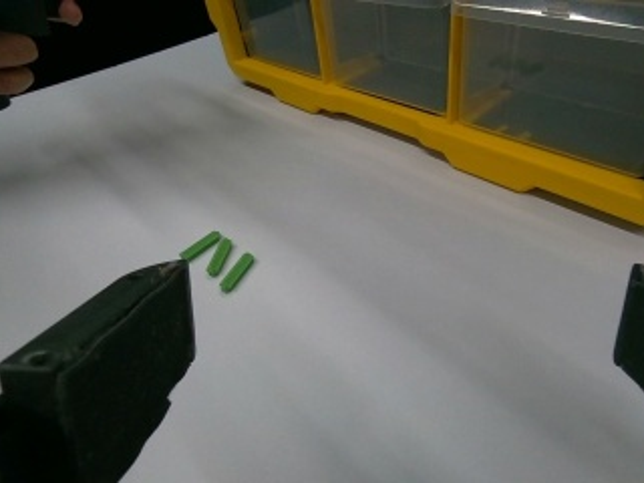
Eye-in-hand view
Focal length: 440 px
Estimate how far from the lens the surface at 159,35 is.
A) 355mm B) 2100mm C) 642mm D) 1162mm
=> C) 642mm
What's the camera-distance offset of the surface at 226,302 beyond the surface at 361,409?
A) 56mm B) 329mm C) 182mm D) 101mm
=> A) 56mm
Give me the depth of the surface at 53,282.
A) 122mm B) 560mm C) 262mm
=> C) 262mm
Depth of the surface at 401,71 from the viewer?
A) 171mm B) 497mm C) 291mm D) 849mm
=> C) 291mm
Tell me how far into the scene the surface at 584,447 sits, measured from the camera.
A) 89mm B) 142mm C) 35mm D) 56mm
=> B) 142mm
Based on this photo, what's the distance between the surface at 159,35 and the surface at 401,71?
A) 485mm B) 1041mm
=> A) 485mm
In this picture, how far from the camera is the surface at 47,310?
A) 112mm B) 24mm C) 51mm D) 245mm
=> D) 245mm
